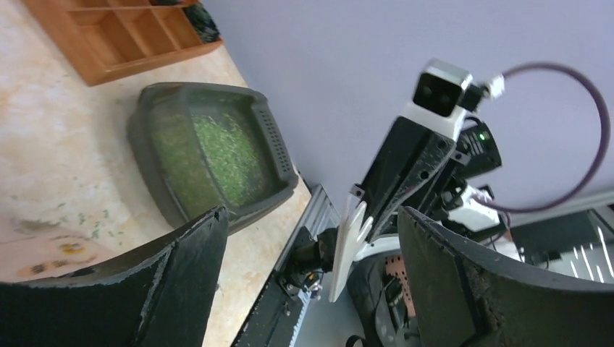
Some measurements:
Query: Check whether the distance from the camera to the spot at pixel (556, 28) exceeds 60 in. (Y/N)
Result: N
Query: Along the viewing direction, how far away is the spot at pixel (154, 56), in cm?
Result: 51.6 cm
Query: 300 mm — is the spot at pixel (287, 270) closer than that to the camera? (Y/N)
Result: N
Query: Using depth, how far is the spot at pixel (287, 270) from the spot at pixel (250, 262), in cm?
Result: 10.7 cm
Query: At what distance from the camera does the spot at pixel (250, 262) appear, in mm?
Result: 614 mm
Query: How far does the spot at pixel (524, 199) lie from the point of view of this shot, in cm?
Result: 85.1 cm
